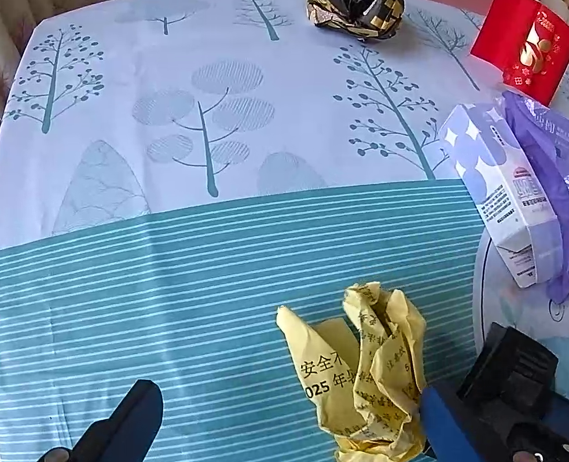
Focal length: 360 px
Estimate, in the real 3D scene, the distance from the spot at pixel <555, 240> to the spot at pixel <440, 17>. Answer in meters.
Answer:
approximately 0.27 m
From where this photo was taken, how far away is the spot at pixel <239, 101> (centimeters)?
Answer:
approximately 20 cm
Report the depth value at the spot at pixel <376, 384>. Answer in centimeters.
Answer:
approximately 11 cm
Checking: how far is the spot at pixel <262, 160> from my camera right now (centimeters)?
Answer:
approximately 19 cm
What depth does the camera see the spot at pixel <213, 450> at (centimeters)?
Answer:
approximately 13 cm
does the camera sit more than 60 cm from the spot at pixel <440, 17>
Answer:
nope
